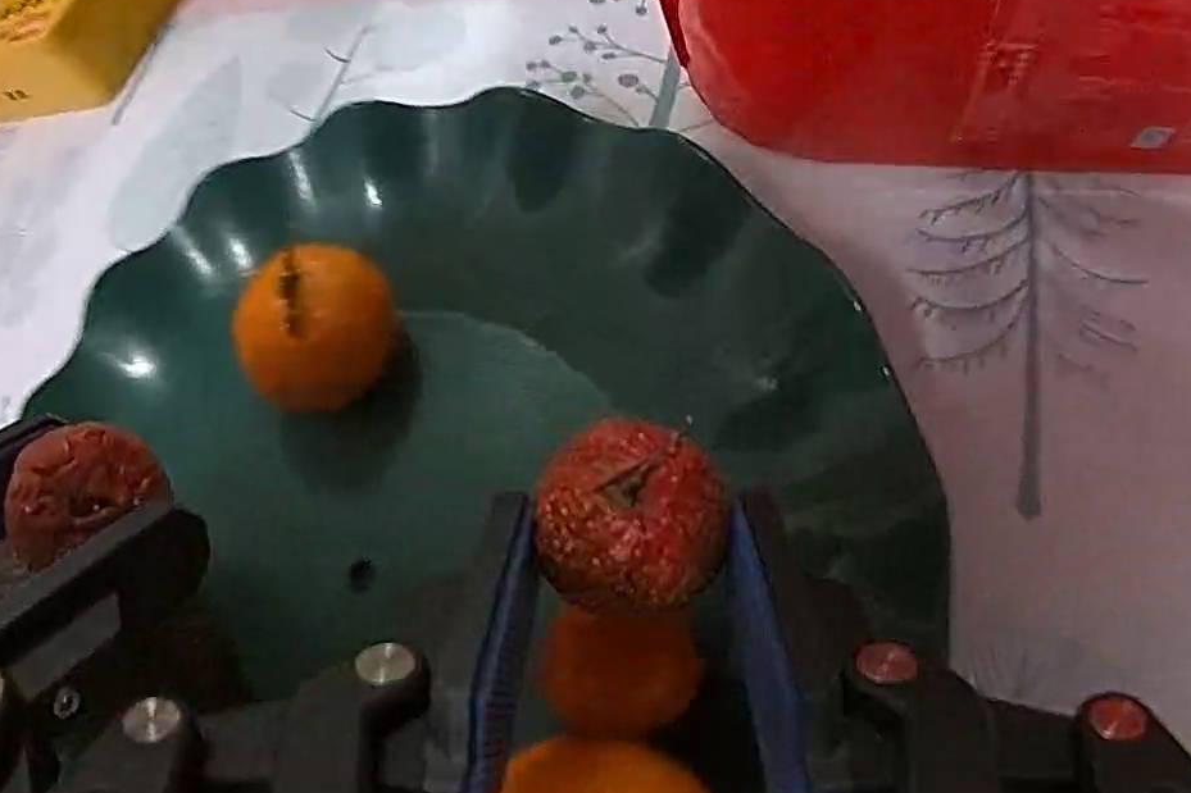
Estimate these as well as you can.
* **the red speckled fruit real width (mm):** 29
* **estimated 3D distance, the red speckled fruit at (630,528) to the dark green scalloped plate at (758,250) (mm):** 71
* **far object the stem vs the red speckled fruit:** stem
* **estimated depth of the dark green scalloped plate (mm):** 157
